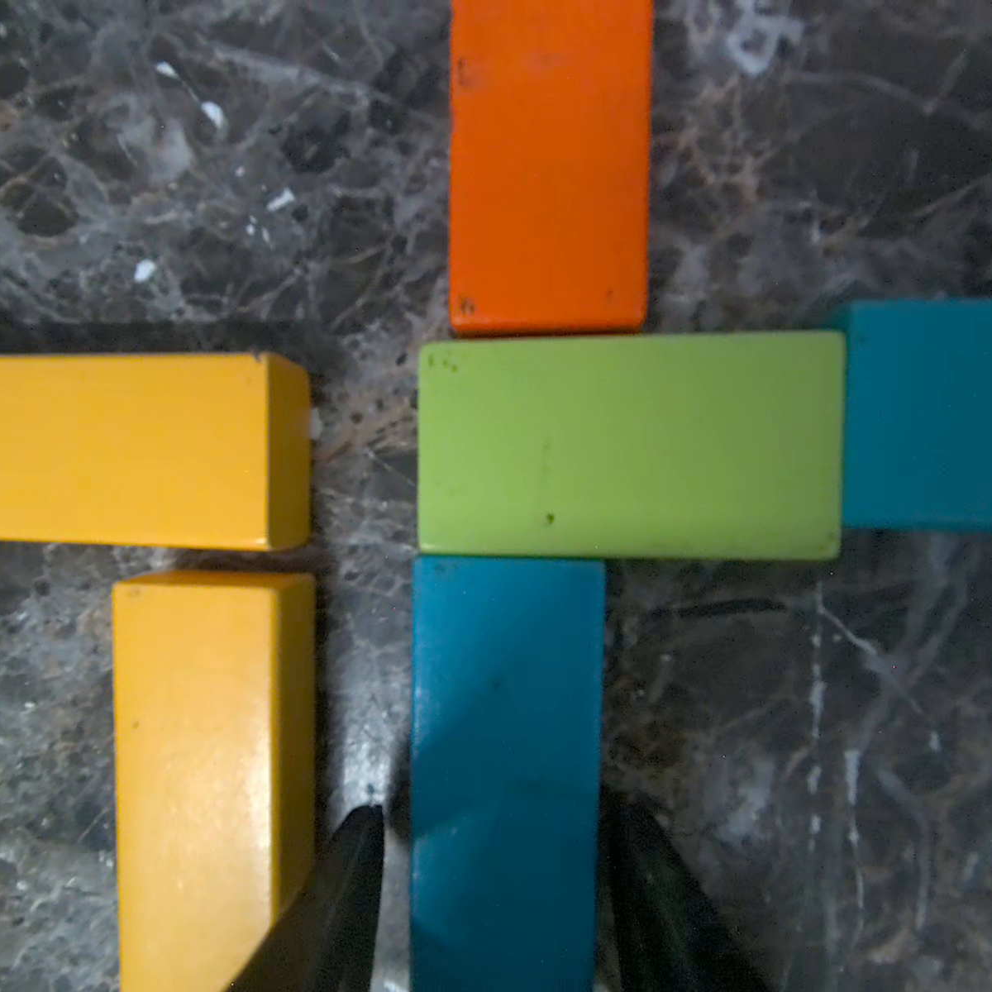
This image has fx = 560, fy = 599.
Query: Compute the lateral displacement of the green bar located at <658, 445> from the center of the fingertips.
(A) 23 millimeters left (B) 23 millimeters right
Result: B
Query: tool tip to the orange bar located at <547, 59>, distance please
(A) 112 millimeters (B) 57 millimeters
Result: A
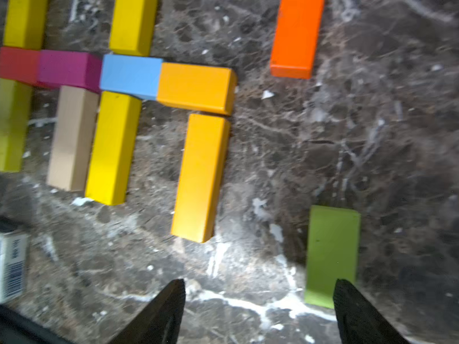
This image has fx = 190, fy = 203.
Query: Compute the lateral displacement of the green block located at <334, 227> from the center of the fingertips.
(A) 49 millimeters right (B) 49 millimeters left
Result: A
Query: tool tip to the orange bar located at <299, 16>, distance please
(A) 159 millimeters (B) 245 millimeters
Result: A
